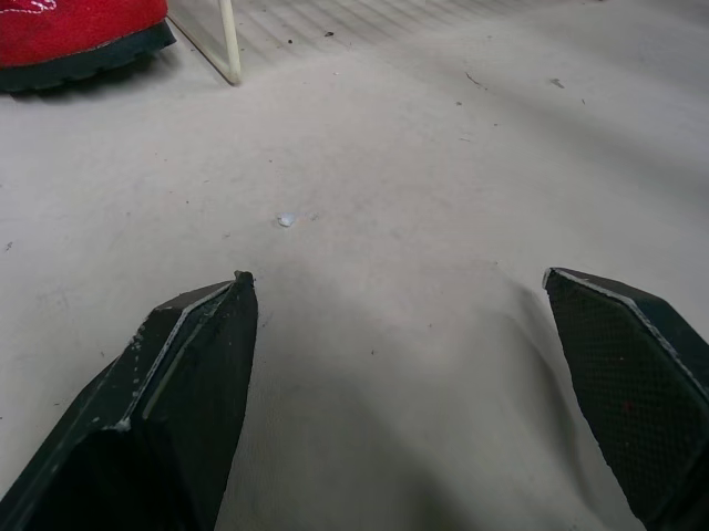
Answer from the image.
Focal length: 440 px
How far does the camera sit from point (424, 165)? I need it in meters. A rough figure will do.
Approximately 0.15 m
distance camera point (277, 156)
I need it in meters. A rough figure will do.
Approximately 0.15 m
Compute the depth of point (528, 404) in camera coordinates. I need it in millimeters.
Approximately 96 mm
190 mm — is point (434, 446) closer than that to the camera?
Yes
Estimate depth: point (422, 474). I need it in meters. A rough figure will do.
Approximately 0.09 m
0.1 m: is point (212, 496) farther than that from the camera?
No
